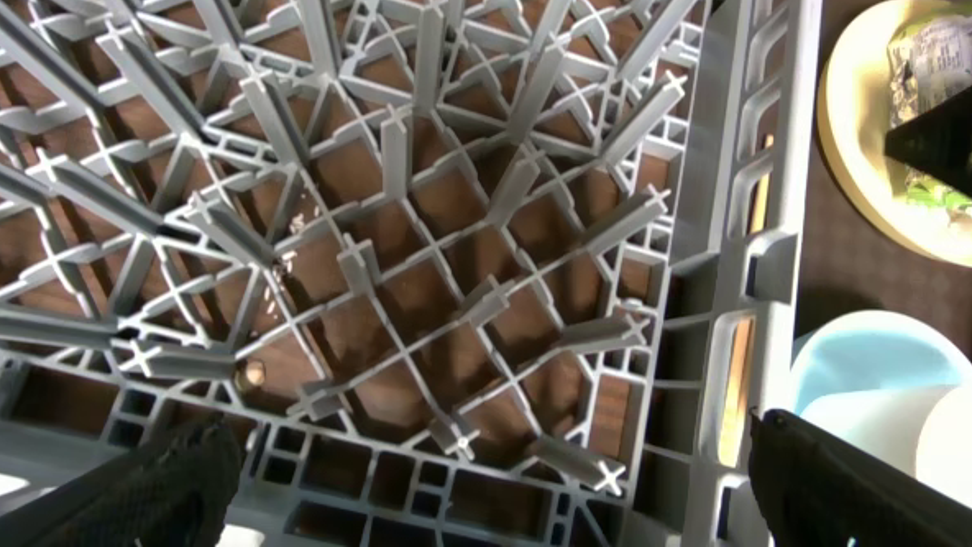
- the yellow plate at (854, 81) horizontal offset from tool tip (m): right by 0.235
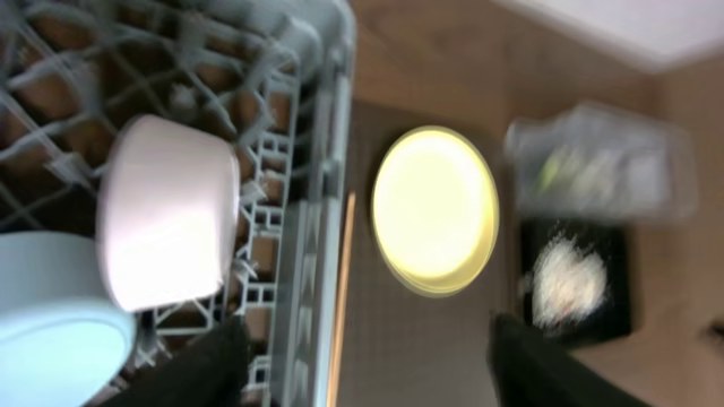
- the yellow plate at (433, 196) horizontal offset from tool tip (m): right by 0.082
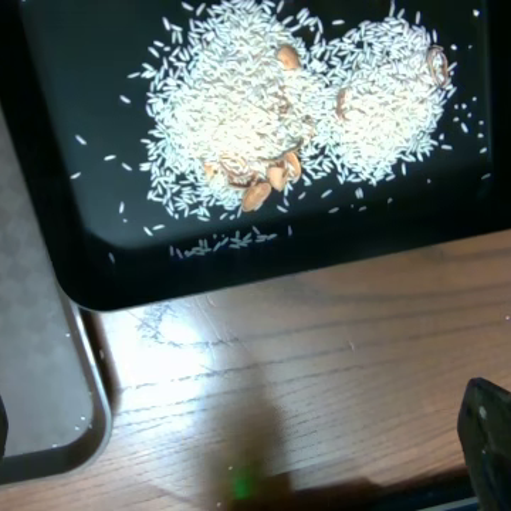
- the black tray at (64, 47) horizontal offset from tool tip (m): left by 0.087
